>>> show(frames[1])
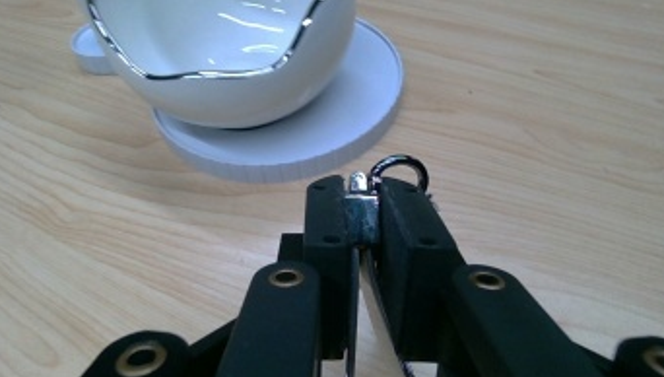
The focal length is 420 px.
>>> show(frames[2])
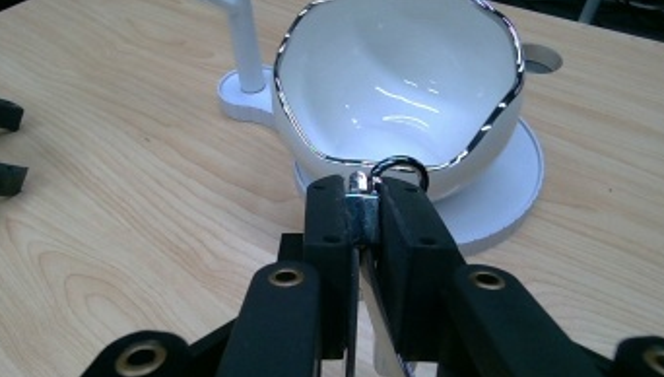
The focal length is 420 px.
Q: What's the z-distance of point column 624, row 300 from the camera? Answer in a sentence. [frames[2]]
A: Relative to the camera, point column 624, row 300 sits at a depth of 22.7 cm.
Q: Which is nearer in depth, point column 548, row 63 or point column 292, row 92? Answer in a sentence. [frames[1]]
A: Looking at point column 548, row 63 and point column 292, row 92, what sits nearer the lens is point column 292, row 92.
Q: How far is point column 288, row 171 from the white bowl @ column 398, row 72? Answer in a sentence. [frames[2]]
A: Between point column 288, row 171 and the white bowl @ column 398, row 72, the distance is 10.2 cm.
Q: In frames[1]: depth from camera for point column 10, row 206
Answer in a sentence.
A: The camera sees point column 10, row 206 at a depth of 24.2 cm.
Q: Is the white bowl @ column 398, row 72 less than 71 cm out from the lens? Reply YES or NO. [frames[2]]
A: YES
